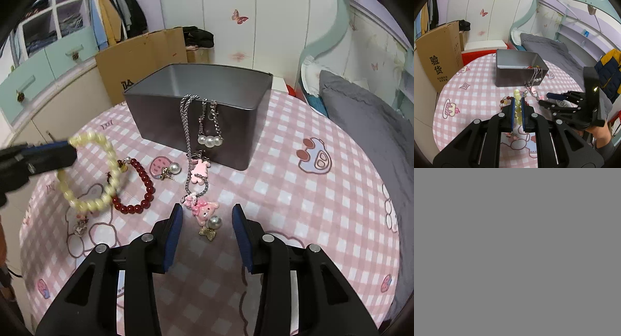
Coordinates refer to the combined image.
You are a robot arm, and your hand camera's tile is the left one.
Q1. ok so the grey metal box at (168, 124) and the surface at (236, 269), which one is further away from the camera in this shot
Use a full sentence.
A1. Of the grey metal box at (168, 124) and the surface at (236, 269), the more distant from the viewpoint is the grey metal box at (168, 124).

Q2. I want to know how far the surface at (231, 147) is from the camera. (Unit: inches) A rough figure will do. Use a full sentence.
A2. Measured from the camera, the surface at (231, 147) is 5 inches away.

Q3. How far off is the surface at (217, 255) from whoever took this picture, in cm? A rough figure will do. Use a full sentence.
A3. The camera is separated from the surface at (217, 255) by 11 centimetres.

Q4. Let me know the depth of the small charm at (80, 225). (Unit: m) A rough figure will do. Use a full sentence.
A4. From where the picture was taken, the small charm at (80, 225) is about 0.12 metres away.

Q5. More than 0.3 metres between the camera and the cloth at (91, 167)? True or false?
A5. False.

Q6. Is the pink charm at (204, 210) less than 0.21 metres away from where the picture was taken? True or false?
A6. True.

